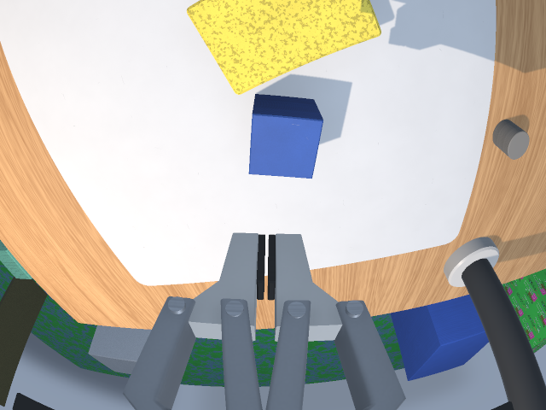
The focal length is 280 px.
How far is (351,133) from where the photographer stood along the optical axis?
0.744 ft

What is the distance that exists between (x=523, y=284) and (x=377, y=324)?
1.464m

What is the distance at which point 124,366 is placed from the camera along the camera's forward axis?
3.790ft

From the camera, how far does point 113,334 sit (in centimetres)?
118.7

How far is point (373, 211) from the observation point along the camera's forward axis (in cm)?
28.1

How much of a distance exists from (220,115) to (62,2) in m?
0.174

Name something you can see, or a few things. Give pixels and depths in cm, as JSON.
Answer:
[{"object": "sponge", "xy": [278, 34], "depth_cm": 14.9}, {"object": "cylinder", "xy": [510, 139], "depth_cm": 19.6}, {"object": "cube", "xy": [284, 136], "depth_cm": 18.0}]

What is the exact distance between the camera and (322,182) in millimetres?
258

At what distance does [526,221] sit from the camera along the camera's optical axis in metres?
0.303

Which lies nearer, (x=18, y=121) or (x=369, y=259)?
(x=18, y=121)

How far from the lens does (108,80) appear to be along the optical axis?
0.622 ft

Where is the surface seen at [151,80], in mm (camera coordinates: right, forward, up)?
(-96, 194, 98)

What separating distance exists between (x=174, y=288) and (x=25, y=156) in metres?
0.262

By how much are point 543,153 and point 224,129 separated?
1.218 ft

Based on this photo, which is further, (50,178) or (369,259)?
(369,259)

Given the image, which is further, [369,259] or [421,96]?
[369,259]

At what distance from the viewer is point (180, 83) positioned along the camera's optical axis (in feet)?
0.646

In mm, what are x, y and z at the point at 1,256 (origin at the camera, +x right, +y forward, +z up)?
(-1372, 942, -261)
